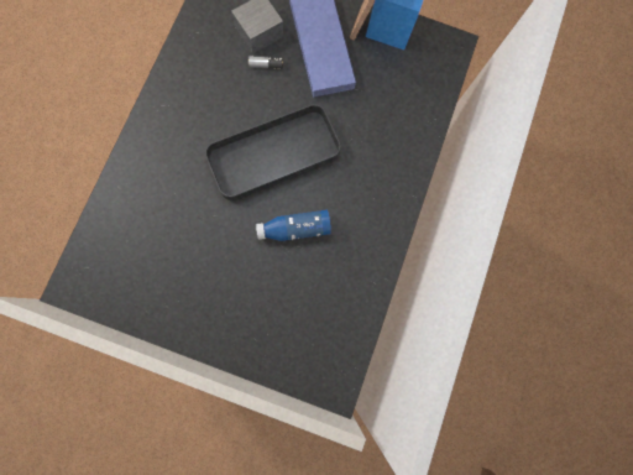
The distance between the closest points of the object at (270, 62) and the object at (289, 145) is 11.0 cm.
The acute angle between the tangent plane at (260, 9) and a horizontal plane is 0 deg.
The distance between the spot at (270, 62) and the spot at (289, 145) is 18.2 cm.
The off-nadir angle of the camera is 10 deg.
